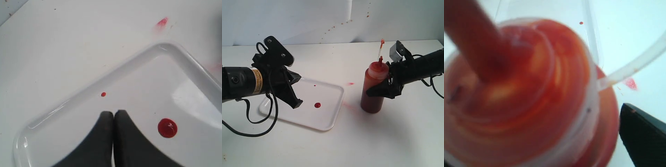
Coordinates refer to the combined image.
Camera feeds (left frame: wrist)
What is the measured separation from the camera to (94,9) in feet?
1.29

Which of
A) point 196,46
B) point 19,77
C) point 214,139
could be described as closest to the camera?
point 214,139

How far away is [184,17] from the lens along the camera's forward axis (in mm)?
326

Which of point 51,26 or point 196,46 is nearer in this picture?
point 196,46

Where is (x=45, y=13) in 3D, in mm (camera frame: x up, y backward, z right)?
(135, -431, -126)

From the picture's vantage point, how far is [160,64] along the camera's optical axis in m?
0.30

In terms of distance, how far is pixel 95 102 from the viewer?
0.31 meters

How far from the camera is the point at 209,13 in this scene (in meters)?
0.32

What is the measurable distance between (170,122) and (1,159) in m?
0.23

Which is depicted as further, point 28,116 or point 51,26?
point 51,26

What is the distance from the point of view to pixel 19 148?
1.003 ft

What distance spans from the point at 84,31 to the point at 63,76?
0.09 metres

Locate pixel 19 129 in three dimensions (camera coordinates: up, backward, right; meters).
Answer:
(-0.064, -0.318, -0.126)

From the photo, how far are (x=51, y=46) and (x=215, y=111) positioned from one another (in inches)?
10.68

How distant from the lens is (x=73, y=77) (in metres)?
0.34

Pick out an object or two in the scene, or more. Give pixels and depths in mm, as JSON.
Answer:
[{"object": "blob", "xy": [167, 128], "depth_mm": 261}, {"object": "tray", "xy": [163, 47], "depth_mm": 313}]

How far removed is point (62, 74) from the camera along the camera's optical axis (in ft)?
1.14

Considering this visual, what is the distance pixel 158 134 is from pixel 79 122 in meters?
0.10
